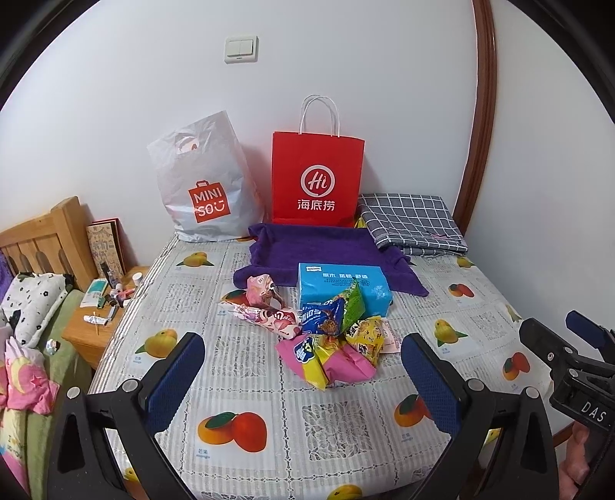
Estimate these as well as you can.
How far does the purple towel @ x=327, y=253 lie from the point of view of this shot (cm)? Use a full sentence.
From the lens, the purple towel @ x=327, y=253 is about 56.8 cm away.
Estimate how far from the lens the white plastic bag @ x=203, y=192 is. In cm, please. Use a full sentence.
The distance from the camera to the white plastic bag @ x=203, y=192 is 51.1 cm.
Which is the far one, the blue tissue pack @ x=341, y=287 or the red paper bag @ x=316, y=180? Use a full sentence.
Of the two, the blue tissue pack @ x=341, y=287 and the red paper bag @ x=316, y=180, the farther is the red paper bag.
